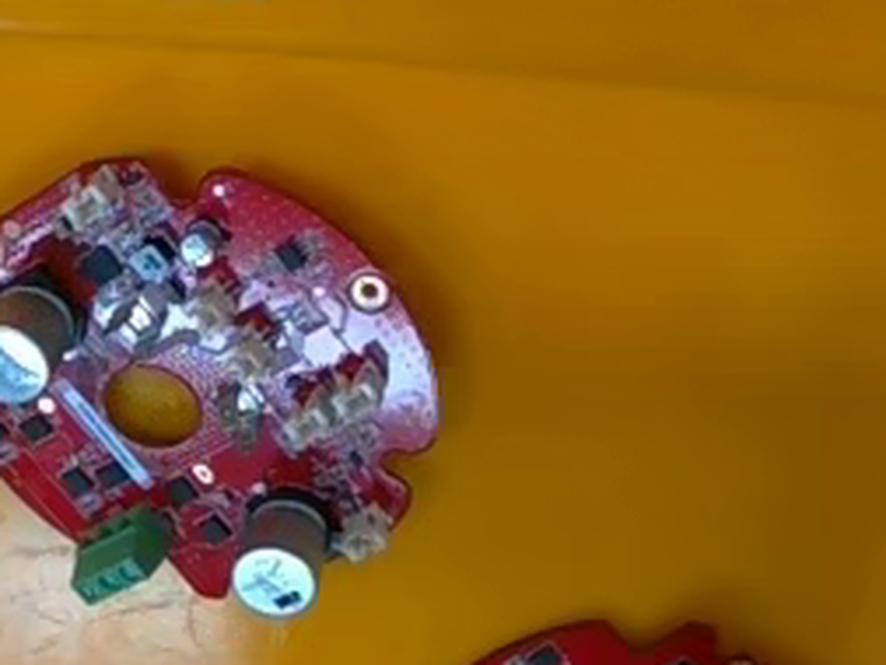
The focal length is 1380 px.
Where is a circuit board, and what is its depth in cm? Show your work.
Position in the image: (295, 365)
Endpoints: (66, 175), (279, 517)
Size in the image = √((279 − 66)² + (517 − 175)²) = 403 px
True size ≈ 7.5 cm
Distance = focal length × true size / size in the image = 1380 × 7.5 / 403 = 25.7 cm
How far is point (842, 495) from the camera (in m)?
0.268
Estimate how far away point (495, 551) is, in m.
0.274
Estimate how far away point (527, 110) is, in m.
0.242
